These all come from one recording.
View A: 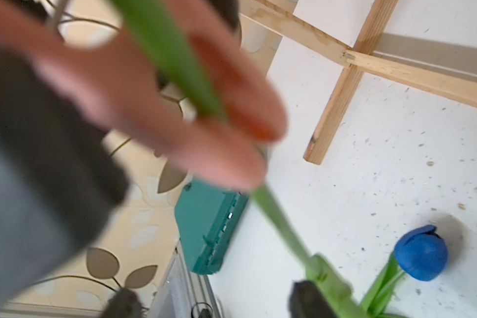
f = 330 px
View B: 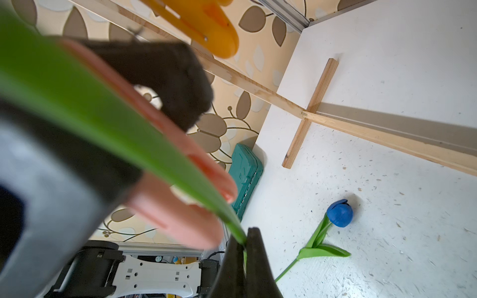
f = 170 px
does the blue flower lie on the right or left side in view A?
Right

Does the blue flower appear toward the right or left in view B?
Right

